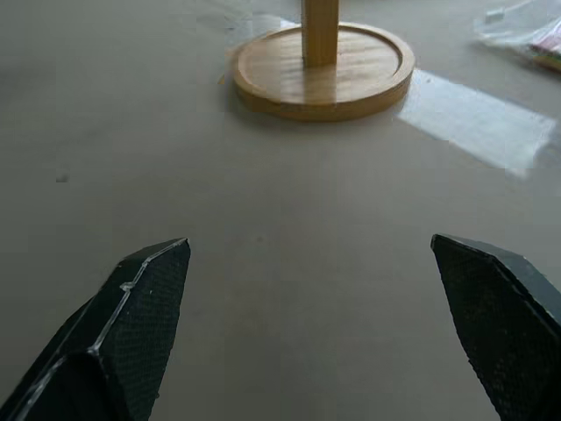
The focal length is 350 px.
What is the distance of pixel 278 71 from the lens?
23.4 cm

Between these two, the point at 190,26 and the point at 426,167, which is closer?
the point at 426,167

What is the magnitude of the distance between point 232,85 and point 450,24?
190 mm

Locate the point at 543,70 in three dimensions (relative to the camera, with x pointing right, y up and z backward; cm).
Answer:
(17.5, 9.2, -22.4)

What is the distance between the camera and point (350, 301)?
0.388ft

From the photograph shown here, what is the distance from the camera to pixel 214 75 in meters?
0.262

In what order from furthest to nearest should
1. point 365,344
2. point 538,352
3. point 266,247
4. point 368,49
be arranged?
point 368,49 → point 266,247 → point 365,344 → point 538,352

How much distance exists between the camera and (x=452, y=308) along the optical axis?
0.090 m

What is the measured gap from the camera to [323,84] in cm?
21.8

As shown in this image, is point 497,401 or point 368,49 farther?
point 368,49

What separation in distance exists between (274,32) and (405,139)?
0.460ft

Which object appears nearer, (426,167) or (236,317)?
(236,317)

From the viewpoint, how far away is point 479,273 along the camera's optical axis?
0.077m

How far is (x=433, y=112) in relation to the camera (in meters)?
0.206

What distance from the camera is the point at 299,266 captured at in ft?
0.452

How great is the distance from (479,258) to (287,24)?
294mm

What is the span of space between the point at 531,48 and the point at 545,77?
0.036m

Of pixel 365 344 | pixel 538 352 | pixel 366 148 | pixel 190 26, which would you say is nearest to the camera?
pixel 538 352

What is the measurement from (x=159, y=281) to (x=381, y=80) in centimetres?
19.2

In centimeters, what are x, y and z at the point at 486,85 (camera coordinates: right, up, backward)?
(13.5, 8.0, -21.9)

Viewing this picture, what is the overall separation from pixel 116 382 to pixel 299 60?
0.231 m

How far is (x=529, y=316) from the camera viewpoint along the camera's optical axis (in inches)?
2.45

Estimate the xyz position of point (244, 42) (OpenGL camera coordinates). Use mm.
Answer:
(-26, 144, -296)
